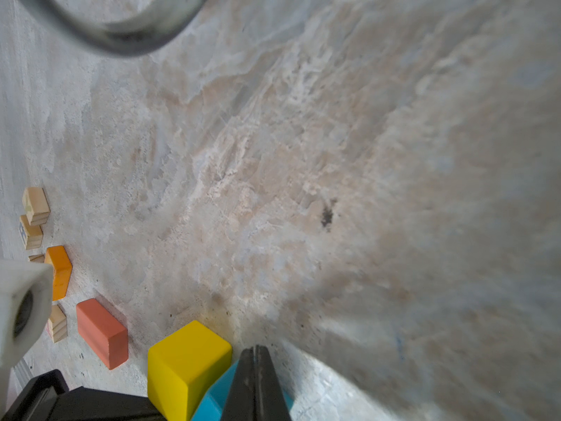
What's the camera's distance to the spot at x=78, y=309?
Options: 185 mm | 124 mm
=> 185 mm
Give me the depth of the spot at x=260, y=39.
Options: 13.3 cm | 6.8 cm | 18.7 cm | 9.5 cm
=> 9.5 cm
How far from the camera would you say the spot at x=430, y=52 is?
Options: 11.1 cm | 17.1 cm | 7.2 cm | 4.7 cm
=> 7.2 cm
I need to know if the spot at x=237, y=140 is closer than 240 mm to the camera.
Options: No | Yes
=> Yes
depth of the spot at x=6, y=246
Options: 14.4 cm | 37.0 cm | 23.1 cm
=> 37.0 cm
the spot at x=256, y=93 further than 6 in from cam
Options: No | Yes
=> No
